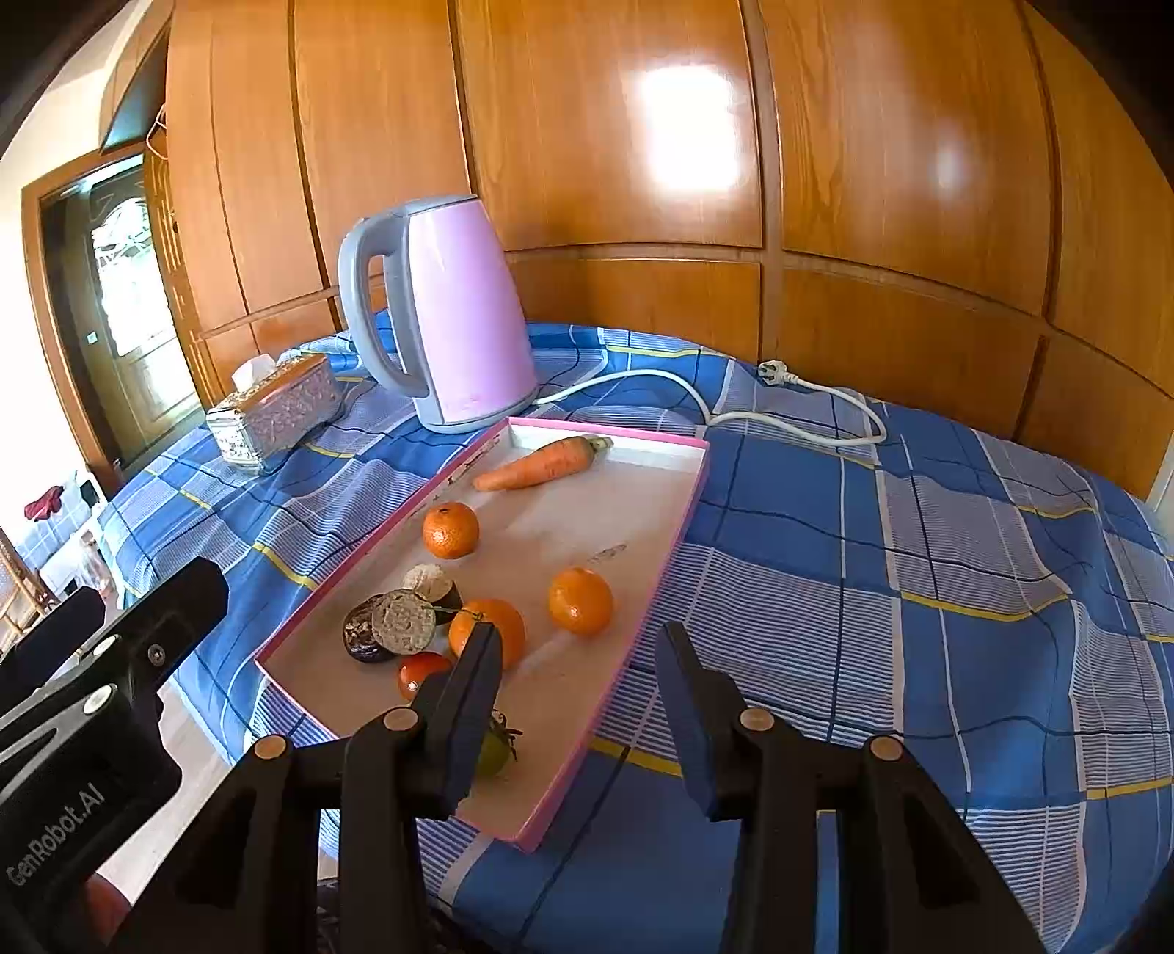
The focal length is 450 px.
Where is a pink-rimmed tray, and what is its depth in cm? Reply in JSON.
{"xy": [664, 505], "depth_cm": 32.9}
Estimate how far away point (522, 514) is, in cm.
33.8
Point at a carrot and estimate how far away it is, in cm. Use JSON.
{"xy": [535, 466], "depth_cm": 35.4}
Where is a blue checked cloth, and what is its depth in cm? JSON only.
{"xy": [880, 557], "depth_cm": 27.7}
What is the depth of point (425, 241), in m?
0.344
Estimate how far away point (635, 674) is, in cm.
22.5
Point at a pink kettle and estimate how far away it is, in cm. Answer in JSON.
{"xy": [461, 323], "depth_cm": 39.7}
